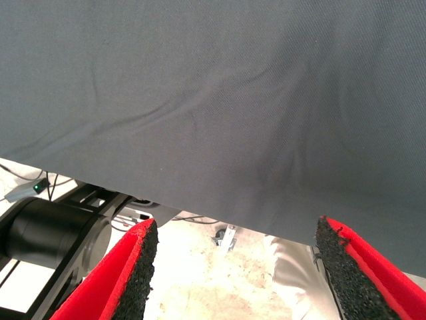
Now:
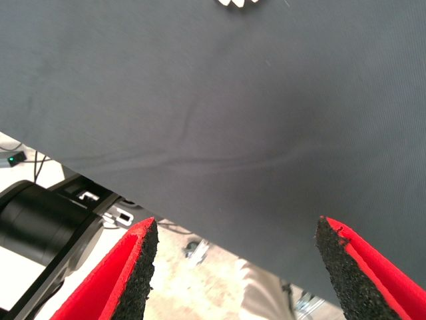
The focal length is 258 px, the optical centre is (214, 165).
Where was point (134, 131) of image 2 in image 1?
[53, 109]
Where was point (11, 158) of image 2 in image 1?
[36, 186]
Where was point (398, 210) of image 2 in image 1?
[342, 123]
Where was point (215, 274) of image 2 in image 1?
[250, 257]
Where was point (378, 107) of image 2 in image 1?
[275, 10]
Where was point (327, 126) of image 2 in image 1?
[229, 48]
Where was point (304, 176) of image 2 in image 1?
[229, 111]
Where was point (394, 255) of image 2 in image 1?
[357, 176]
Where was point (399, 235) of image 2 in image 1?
[354, 152]
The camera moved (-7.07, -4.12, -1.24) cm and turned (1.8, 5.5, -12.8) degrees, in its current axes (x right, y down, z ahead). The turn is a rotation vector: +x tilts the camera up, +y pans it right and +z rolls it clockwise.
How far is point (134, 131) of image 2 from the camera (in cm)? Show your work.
Match in image 1: (53, 109)
Lens distortion: small
With the camera's turn undone = (53, 109) rotated by (-1.8, -5.5, 12.8) degrees = (35, 75)
Parallax in x = 35 - 134 = -99 px
Pixels from centre = 35 - 214 = -179 px
Depth = (focal length * move right - pixels from centre * move ahead) / parallax = (258 * (-7.07) - (-179) * (-1.24)) / (-99) = (-1824.06 - 221.96) / (-99) = -2046.02 / (-99) = 20.7 cm
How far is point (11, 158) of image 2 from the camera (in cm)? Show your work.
Match in image 1: (36, 186)
Lens distortion: small
With the camera's turn undone = (36, 186) rotated by (-1.8, -5.5, 12.8) degrees = (-4, 150)
Parallax in x = -4 - 11 = -15 px
Pixels from centre = -4 - 214 = -218 px
Depth = (focal length * move right - pixels from centre * move ahead) / parallax = (258 * (-7.07) - (-218) * (-1.24)) / (-15) = (-1824.06 - 270.32) / (-15) = -2094.38 / (-15) = 139.6 cm
